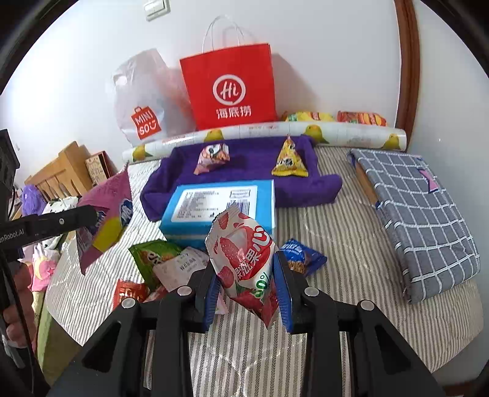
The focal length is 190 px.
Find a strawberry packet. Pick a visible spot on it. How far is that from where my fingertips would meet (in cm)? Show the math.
Where the fingertips would meet: pixel (249, 259), depth ≈ 12.9 cm
Strawberry packet: pixel (240, 247), depth ≈ 9.9 cm
Ahead = object depth - fingertip depth = 9.9 - 12.9 = -3.0 cm
Right of the fingertips ≈ -0.5 cm
Down from the fingertips ≈ -1.5 cm
Distance = sqrt(ahead^2 + right^2 + down^2) = sqrt((-3.0)^2 + (-0.5)^2 + (-1.5)^2) = 3.4 cm
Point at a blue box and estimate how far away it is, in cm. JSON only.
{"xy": [192, 208], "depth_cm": 24.7}
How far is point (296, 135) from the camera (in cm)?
42.1
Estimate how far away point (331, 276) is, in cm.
21.2
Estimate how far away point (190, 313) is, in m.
0.07
